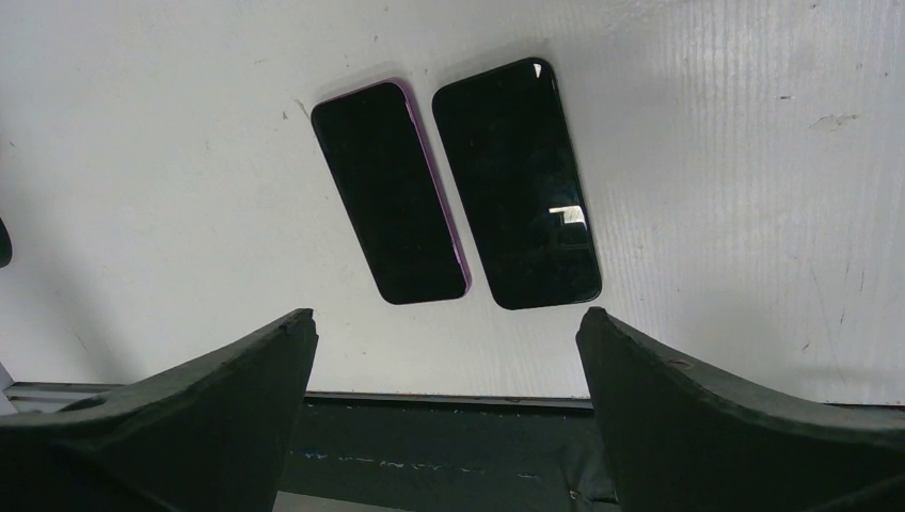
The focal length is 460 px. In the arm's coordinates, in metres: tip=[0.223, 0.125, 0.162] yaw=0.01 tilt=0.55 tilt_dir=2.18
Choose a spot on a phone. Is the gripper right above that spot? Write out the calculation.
Phone: pixel (497, 109)
Where the gripper would land: (530, 193)
Offset right in the picture ≈ -0.022 m
Offset up in the picture ≈ 0.046 m
Picture right, in the arm's axes = (cos(yaw), sin(yaw)) = (cos(0.01), sin(0.01)) = (1.000, 0.010)
Picture up, in the arm's axes = (-sin(yaw), cos(yaw)) = (-0.010, 1.000)
Move = offset right · picture right + offset up · picture up = -0.022 · (1.000, 0.010) + 0.046 · (-0.010, 1.000) = (-0.022, 0.046) m
Target = tip + move = (0.223, 0.125) + (-0.022, 0.046) = (0.201, 0.171) m
Distance to move = √((-0.022)² + 0.046²) = 0.051 m
Lined up (within 0.02 m)? 0.051 ≥ 0.02, so no
